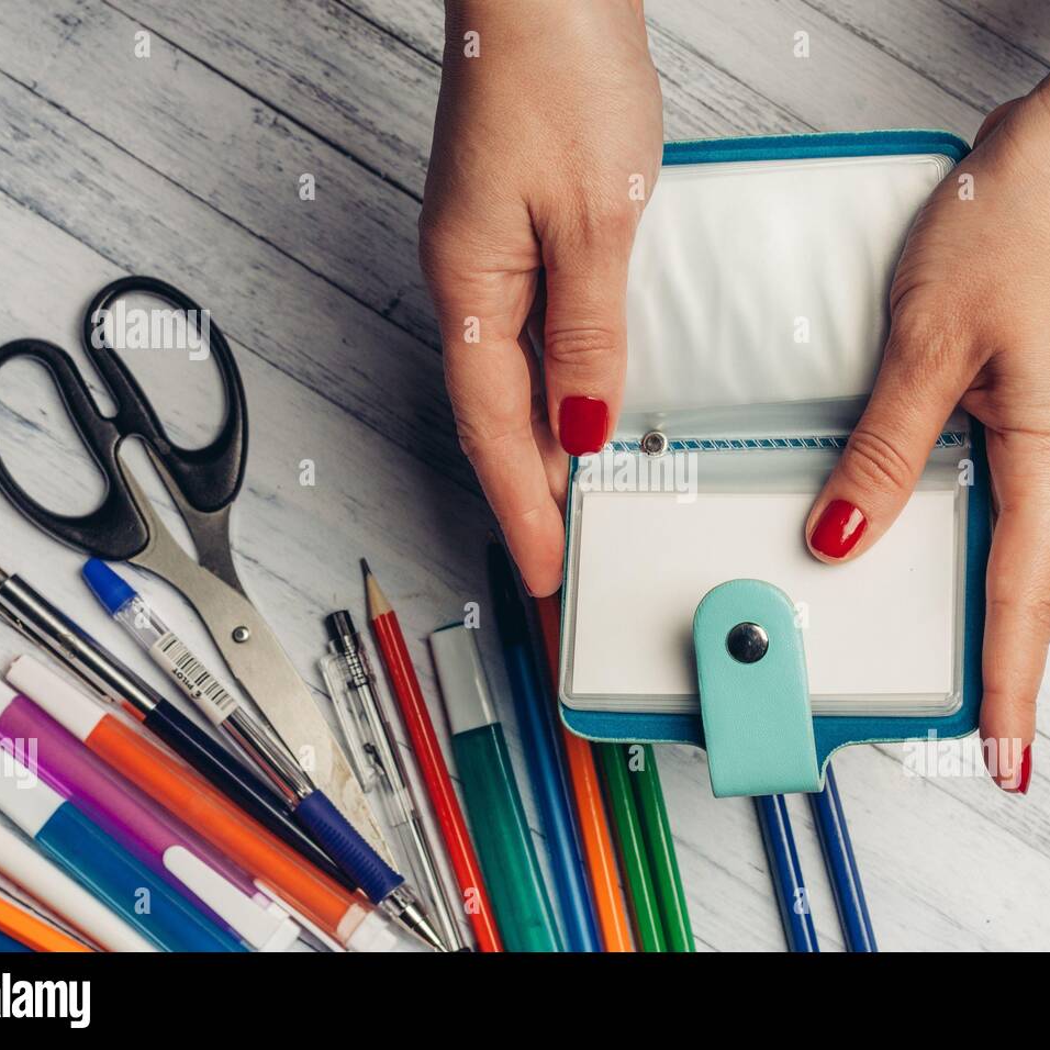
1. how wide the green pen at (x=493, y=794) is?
1.5 cm.
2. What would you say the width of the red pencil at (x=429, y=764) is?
0.7 cm.
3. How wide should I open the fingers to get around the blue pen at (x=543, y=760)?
0.9 cm.
